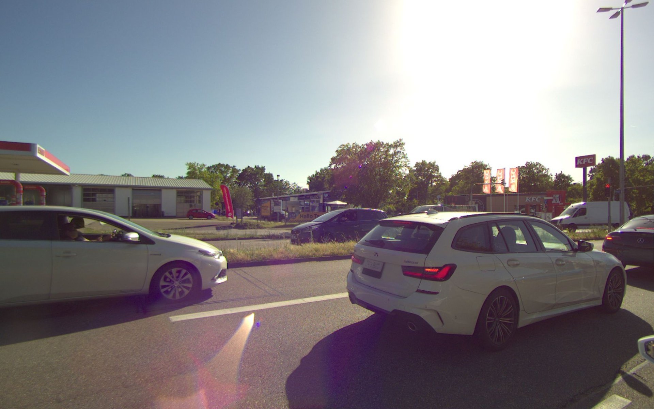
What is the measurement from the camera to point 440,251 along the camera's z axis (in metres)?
3.43

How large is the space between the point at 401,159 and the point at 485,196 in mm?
50640

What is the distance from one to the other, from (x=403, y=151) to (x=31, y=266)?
3085 centimetres

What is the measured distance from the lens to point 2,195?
91.2 ft

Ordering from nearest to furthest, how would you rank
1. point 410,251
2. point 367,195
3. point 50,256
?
1. point 410,251
2. point 50,256
3. point 367,195

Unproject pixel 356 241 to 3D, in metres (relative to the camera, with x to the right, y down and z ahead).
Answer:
(0.34, 0.42, 4.32)

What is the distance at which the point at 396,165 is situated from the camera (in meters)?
31.8

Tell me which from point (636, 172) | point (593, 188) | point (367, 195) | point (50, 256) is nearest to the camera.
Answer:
point (50, 256)

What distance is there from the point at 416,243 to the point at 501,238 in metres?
1.23

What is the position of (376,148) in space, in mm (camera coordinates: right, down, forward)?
(4483, -5383, 31993)

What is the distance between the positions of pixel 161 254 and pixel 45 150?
33169 mm

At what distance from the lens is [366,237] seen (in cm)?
398

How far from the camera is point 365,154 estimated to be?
32.6 m

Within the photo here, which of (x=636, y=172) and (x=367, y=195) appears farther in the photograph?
(x=636, y=172)

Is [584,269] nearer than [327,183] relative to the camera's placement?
Yes

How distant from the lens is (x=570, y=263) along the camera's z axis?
4439 mm

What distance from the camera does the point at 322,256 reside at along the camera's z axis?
979cm

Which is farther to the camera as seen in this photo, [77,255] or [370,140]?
[370,140]

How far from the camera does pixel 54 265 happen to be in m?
4.41

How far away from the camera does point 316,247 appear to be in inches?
398

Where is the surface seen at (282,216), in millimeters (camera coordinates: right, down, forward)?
(-5266, 1090, 37606)

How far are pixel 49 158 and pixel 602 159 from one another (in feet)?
258

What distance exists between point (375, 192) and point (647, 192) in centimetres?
6429
